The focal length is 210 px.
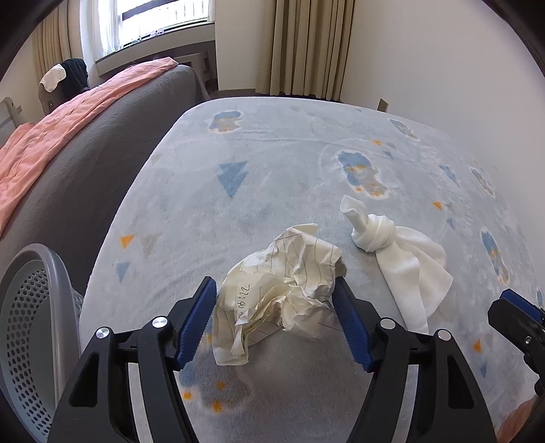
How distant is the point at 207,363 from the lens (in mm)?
107

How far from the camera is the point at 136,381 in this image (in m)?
0.090

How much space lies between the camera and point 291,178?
206mm

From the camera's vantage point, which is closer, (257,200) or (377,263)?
(377,263)

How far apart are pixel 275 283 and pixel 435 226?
19.4cm

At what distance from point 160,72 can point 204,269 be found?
33.11 inches

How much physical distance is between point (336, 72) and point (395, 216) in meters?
1.721

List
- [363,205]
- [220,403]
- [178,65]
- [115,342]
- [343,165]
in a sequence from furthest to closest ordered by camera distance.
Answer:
[178,65]
[343,165]
[363,205]
[220,403]
[115,342]

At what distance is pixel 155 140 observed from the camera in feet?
1.764

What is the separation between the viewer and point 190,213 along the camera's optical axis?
0.175m

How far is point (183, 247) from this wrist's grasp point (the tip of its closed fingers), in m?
0.078

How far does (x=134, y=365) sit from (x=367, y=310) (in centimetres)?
14.8

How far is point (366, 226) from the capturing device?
0.471ft

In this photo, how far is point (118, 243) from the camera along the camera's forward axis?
152 millimetres

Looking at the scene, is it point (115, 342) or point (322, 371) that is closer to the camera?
point (115, 342)

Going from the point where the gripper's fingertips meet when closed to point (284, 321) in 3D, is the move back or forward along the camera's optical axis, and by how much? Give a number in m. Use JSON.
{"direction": "back", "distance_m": 0.032}

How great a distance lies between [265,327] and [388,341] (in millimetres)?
72

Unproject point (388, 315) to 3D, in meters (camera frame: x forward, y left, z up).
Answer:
(0.127, -0.083, -0.060)

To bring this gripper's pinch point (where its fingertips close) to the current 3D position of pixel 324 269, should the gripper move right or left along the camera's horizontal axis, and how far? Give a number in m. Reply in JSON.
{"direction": "right", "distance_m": 0.027}

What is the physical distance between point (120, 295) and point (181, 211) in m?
0.091

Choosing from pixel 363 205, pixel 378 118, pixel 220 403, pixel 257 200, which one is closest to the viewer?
pixel 220 403

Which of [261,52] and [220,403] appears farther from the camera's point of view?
[261,52]

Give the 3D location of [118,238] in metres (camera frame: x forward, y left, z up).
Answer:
(0.155, 0.143, -0.006)

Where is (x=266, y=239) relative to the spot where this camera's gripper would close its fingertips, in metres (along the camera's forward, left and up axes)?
(0.032, 0.005, 0.030)

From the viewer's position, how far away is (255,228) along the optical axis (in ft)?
0.551

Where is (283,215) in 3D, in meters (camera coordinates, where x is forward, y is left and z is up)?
(0.177, -0.008, 0.015)

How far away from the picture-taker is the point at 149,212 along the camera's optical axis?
17.4 centimetres
